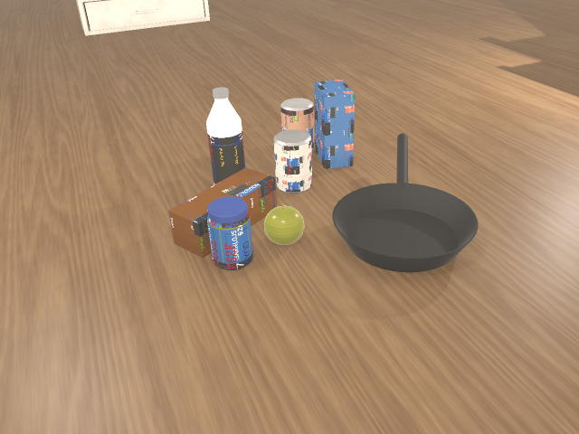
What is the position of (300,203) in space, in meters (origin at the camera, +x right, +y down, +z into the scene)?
(0.022, -0.025, 1.044)

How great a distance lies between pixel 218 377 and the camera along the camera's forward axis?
0.681 meters

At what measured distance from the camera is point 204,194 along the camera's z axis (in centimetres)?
94.6

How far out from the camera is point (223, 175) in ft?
3.505

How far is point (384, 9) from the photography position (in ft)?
8.506

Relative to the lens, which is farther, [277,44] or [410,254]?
[277,44]

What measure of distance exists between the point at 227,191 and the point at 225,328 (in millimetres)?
284

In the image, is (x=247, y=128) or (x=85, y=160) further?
(x=247, y=128)

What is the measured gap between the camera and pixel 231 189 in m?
0.959

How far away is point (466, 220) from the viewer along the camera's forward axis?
36.03 inches

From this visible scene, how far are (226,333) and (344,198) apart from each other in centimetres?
34.7

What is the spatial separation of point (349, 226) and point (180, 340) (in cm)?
37.1

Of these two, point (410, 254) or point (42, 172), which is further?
point (42, 172)

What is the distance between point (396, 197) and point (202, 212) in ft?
1.195

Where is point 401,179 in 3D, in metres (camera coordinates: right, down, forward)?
(0.211, -0.071, 1.015)

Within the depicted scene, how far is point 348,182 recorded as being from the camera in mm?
1112

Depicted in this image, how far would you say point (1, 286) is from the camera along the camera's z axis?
0.858 metres
